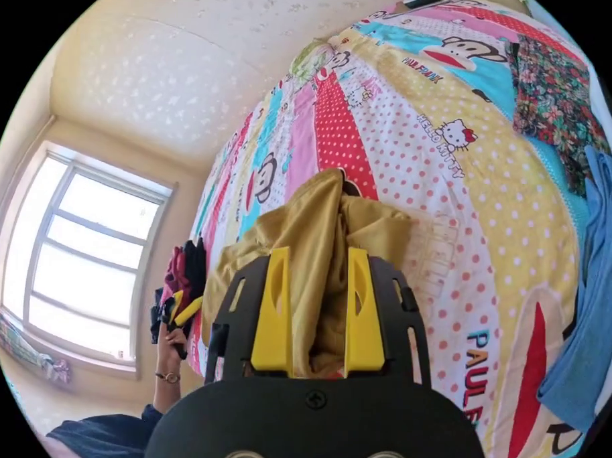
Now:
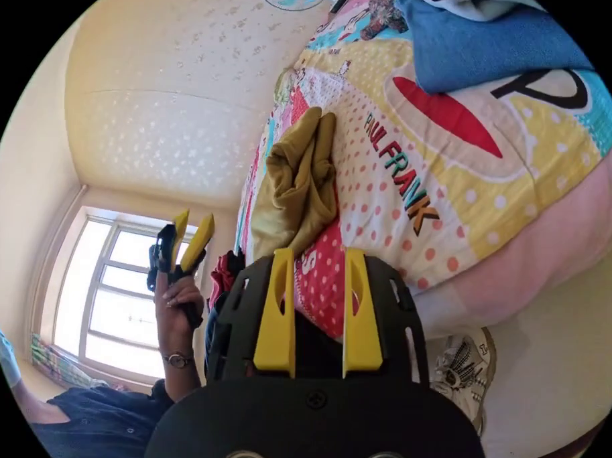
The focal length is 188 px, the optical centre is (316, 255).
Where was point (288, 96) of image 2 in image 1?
[312, 75]
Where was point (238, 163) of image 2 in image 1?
[222, 124]
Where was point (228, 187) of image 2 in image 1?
[202, 146]
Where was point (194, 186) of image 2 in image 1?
[165, 137]
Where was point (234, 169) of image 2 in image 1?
[215, 130]
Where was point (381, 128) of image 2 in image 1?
[486, 380]
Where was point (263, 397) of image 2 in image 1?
on the gripper
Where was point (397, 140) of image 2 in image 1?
[486, 411]
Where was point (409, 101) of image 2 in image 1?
[526, 374]
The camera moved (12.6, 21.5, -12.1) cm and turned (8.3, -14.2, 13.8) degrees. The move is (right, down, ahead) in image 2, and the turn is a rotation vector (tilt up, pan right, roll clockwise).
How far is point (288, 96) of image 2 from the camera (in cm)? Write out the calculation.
Same point in image 1: (312, 75)
Lens distortion: too large to triangulate
Depth by eye ≈ 84.2 cm
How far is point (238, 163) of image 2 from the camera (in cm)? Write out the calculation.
Same point in image 1: (222, 124)
Lens distortion: too large to triangulate
Depth by eye ≈ 166.2 cm
